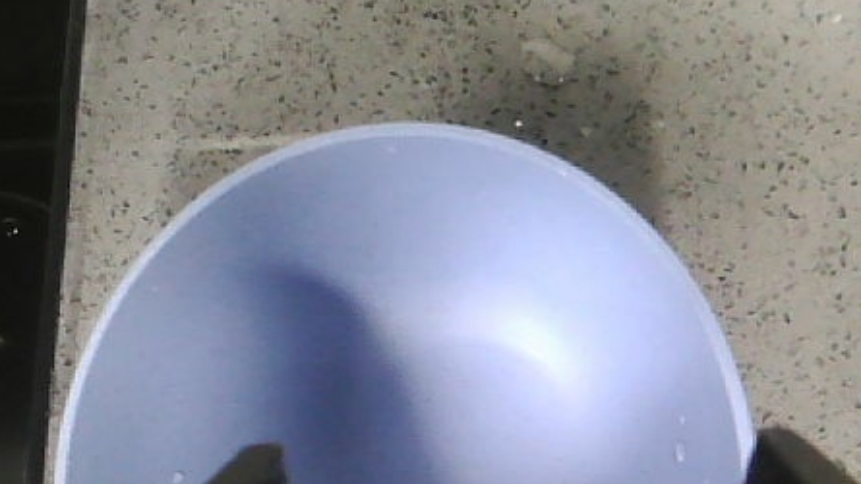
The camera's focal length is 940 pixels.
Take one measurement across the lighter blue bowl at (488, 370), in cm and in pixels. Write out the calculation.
Physical size ~ 15.0 cm
Edges: (64, 428), (751, 428)
Size in pixels = 751 - 64 = 687 px
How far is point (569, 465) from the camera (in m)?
0.250
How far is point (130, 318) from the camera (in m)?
0.221
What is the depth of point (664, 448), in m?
0.217
